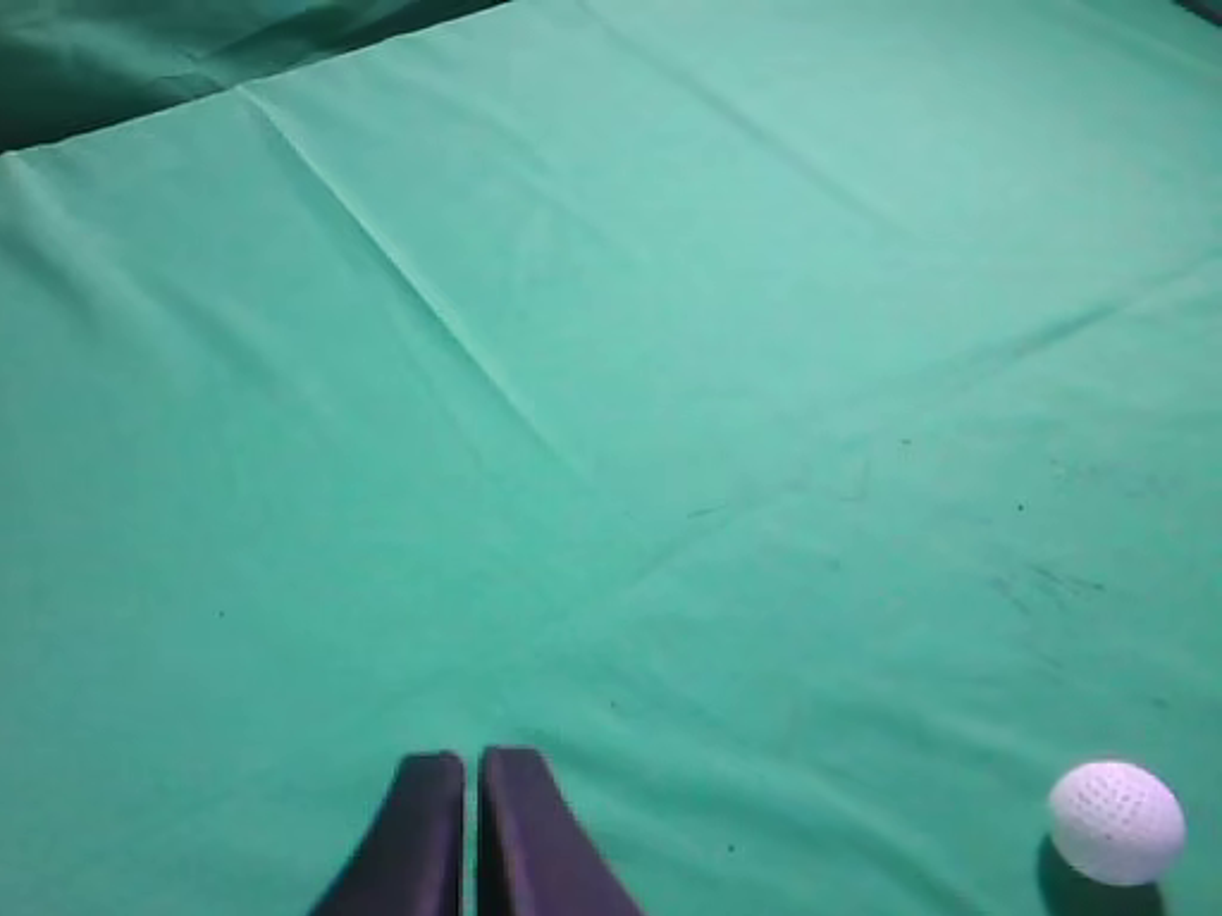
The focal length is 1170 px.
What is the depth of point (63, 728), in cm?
41.5
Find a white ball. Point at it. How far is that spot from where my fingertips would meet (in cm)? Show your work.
Where the fingertips would meet: pixel (481, 842), depth ≈ 12.0 cm
White ball: pixel (1118, 824), depth ≈ 37.7 cm
Ahead = object depth - fingertip depth = 37.7 - 12.0 = 25.7 cm
Right of the fingertips ≈ 20.8 cm
Down from the fingertips ≈ 6.1 cm
Straight-line distance = sqrt(ahead^2 + right^2 + down^2) = sqrt(25.7^2 + 20.8^2 + 6.1^2) = 33.6 cm
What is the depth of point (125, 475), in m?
0.48
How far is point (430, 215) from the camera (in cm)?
58.2
